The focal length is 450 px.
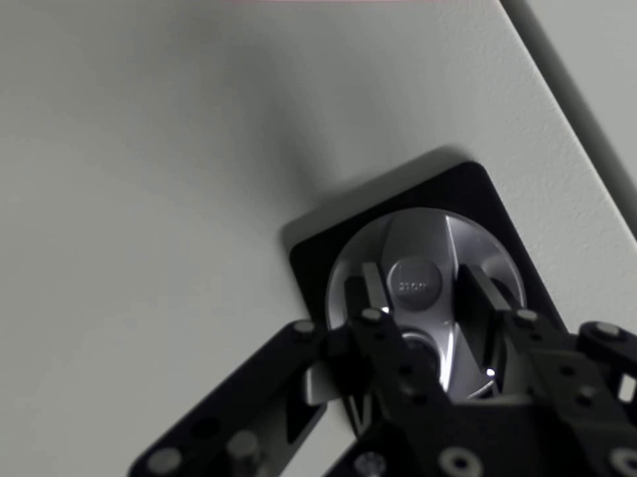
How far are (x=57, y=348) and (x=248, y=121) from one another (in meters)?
0.16

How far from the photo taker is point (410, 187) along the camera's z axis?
184mm

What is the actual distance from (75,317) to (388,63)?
0.679 ft

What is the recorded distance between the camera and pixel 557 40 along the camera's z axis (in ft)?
0.58

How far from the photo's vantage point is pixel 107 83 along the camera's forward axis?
0.25 metres

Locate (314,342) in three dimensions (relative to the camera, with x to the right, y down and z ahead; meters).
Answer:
(-0.001, 0.027, 0.117)

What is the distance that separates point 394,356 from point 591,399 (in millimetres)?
39

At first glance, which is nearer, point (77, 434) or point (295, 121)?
point (295, 121)

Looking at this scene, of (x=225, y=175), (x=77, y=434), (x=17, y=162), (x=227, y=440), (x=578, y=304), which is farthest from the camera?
(x=17, y=162)

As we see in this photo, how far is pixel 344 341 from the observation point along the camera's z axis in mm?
125

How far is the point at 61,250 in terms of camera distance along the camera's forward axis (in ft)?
0.84

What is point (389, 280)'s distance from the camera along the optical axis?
173 millimetres

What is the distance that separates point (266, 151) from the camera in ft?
0.70

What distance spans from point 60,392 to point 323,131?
0.649 feet

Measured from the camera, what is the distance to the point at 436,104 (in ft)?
0.61

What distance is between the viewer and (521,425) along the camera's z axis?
0.09 m

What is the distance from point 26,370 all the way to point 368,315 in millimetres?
228

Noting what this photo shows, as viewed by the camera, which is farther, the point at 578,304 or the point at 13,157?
the point at 13,157

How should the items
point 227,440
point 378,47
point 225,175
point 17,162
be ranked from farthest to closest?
point 17,162
point 225,175
point 378,47
point 227,440

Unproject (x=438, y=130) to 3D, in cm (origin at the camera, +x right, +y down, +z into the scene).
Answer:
(5.0, -4.5, 18.6)

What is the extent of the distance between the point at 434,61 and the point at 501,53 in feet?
0.09

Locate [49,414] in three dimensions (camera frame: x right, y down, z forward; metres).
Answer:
(-0.145, 0.095, 0.250)

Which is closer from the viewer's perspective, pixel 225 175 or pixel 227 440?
pixel 227 440
